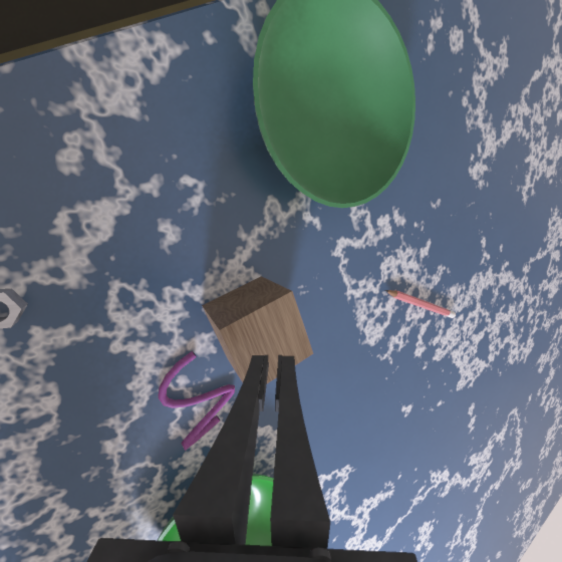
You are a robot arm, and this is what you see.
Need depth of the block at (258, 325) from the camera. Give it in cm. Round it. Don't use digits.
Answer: Seventeen centimetres.
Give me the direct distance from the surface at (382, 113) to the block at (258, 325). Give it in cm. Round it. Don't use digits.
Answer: Twenty centimetres.
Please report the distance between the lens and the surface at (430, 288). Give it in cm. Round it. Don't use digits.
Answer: Thirty-two centimetres.
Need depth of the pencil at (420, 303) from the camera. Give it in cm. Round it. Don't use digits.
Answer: Thirty-one centimetres.
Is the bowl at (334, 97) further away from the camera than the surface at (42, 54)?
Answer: Yes.
